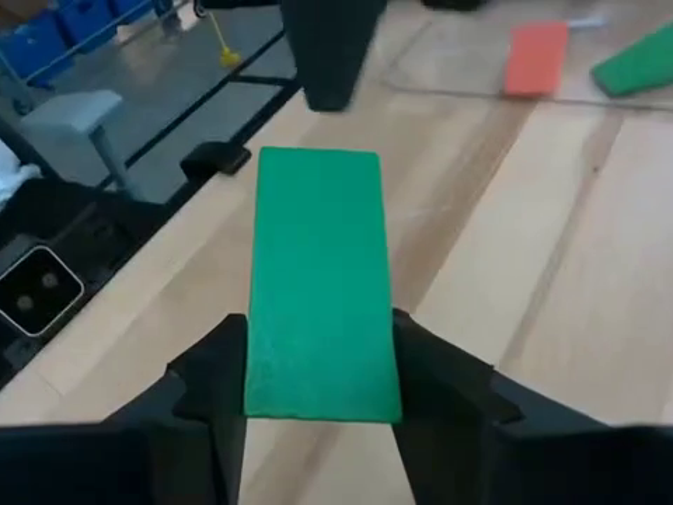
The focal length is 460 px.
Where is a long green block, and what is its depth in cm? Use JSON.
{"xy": [320, 281], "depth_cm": 9.7}
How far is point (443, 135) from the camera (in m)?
0.29
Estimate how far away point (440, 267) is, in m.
0.22
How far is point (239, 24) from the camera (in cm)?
295.1
